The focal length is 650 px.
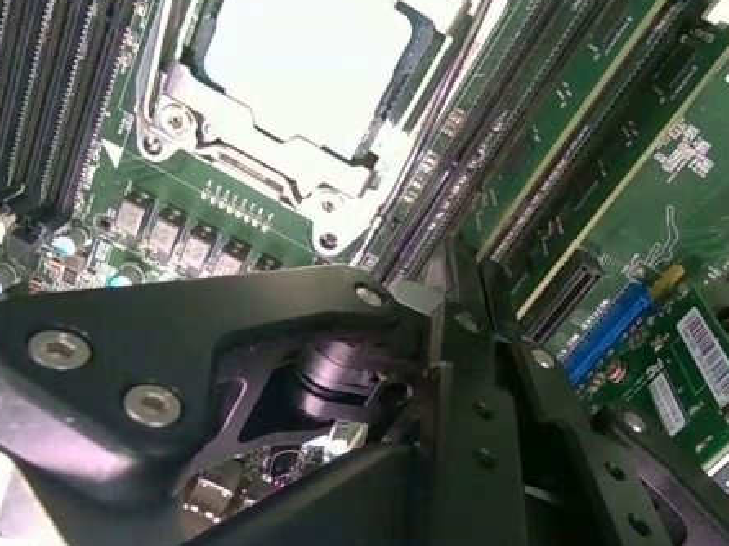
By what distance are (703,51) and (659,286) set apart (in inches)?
2.69

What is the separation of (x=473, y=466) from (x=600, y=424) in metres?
0.046

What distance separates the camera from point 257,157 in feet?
0.598

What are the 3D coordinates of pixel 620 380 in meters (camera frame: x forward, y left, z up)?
(0.172, -0.071, -0.029)

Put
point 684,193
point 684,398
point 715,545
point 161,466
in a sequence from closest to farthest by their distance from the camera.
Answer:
point 161,466 < point 715,545 < point 684,398 < point 684,193

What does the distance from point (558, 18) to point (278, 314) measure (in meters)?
0.107

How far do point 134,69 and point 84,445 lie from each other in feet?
0.456

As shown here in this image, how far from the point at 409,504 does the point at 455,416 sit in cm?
1.7

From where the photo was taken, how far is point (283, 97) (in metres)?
0.172

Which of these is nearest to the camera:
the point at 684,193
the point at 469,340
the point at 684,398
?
the point at 469,340

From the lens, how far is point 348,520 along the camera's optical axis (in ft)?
0.241

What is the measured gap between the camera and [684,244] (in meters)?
0.180

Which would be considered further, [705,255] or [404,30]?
[705,255]

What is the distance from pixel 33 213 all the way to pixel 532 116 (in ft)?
0.475

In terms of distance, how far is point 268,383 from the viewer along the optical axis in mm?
112

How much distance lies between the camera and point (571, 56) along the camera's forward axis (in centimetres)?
16.0

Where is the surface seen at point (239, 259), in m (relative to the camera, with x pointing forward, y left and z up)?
(0.200, 0.037, 0.004)

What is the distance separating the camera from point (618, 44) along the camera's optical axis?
14.7 cm

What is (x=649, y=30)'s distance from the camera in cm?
15.3

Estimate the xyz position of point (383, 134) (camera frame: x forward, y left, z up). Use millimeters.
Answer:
(175, -5, 37)

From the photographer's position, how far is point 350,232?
192mm

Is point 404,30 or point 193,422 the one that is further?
point 404,30

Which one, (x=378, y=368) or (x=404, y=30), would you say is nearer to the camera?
(x=378, y=368)
